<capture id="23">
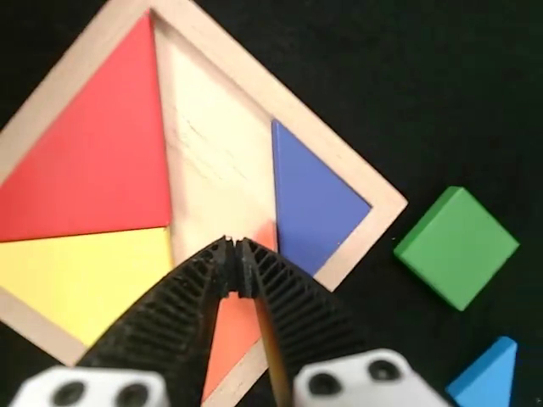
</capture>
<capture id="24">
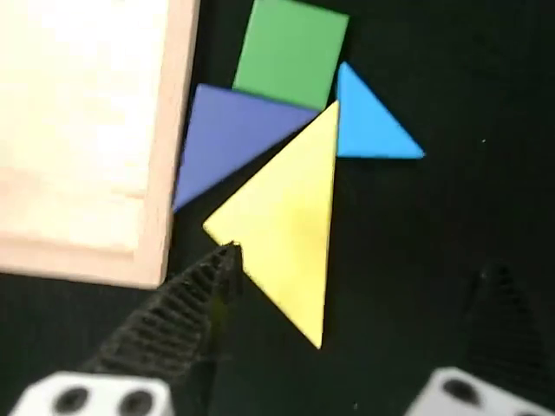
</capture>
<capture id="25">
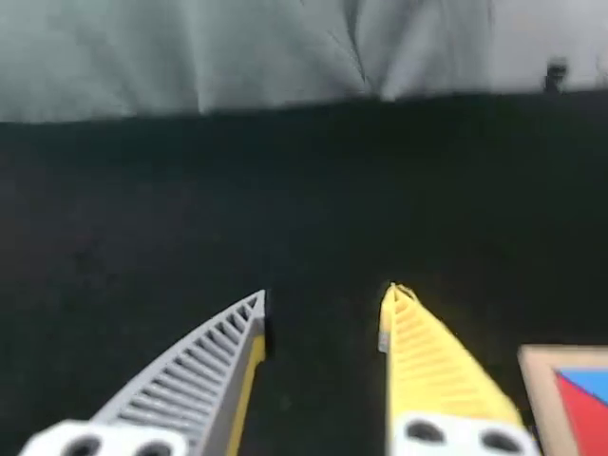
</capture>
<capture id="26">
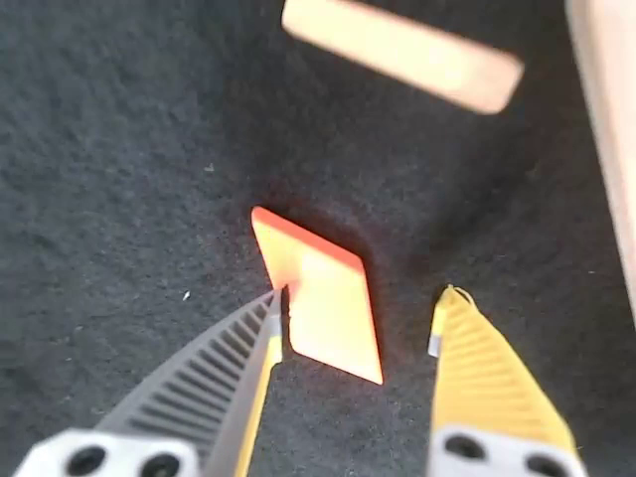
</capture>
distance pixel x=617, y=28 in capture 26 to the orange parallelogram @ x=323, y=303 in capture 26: 0.095 meters.
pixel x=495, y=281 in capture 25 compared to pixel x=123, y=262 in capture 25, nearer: Pixel x=495, y=281 in capture 25.
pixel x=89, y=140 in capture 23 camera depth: 0.129 meters.
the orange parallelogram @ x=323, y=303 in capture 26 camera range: 0.132 meters.
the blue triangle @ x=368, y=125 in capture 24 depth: 0.151 meters.
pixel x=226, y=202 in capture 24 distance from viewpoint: 0.158 meters.
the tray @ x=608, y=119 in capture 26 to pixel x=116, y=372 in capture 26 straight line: 0.156 meters.
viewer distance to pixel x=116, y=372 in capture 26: 0.146 meters.
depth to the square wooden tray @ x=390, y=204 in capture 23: 0.146 meters.
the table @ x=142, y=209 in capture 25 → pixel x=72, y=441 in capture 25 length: 0.267 meters.
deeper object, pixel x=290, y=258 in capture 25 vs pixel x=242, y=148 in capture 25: Pixel x=242, y=148 in capture 25.
